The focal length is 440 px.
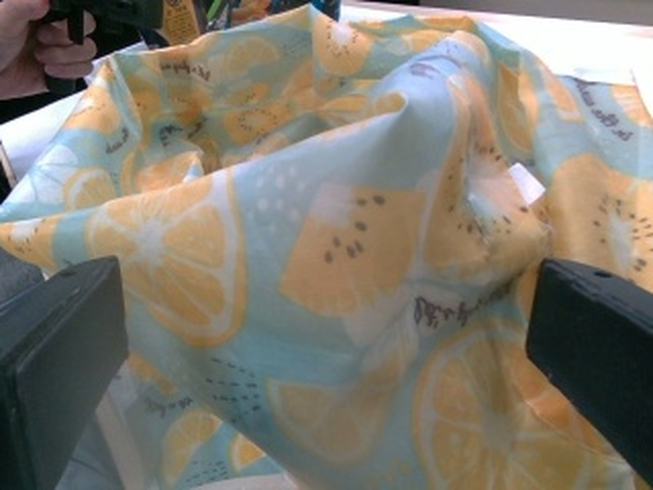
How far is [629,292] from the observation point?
0.076 metres

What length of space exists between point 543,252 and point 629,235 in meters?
0.034

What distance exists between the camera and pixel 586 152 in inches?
4.63

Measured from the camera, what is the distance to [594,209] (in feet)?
0.366

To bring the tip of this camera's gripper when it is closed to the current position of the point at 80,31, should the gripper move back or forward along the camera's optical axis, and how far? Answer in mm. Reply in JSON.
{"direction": "forward", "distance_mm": 215}

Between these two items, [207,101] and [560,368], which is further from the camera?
[207,101]

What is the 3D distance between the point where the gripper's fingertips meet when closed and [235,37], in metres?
0.174

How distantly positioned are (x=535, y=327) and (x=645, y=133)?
0.251 feet

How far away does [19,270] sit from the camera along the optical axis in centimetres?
140.5

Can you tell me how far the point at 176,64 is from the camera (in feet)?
0.762

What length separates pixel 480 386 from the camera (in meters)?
0.105

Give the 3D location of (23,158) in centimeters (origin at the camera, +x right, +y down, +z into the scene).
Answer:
(-32.8, -9.4, 44.7)

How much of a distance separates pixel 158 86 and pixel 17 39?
18.7 cm

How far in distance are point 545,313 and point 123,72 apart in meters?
0.223

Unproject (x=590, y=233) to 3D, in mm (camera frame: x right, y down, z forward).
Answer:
(58, -2, 103)

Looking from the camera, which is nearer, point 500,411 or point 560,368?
point 560,368

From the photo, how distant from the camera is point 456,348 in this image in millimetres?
102

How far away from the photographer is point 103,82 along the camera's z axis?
0.203 meters

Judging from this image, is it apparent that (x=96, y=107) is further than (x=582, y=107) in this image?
Yes

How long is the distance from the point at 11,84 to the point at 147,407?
32.6cm

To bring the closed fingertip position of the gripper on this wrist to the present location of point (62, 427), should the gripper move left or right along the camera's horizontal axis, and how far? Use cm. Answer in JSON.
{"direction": "left", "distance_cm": 3.9}

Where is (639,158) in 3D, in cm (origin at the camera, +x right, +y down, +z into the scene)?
(8.3, -2.3, 12.5)

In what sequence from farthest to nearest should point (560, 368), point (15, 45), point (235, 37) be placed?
point (15, 45) → point (235, 37) → point (560, 368)

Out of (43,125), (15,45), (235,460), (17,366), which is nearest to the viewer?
(17,366)

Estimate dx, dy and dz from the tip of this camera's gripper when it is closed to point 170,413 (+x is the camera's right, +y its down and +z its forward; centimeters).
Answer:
(-6.5, 6.4, 7.2)

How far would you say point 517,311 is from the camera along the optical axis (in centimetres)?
10.1
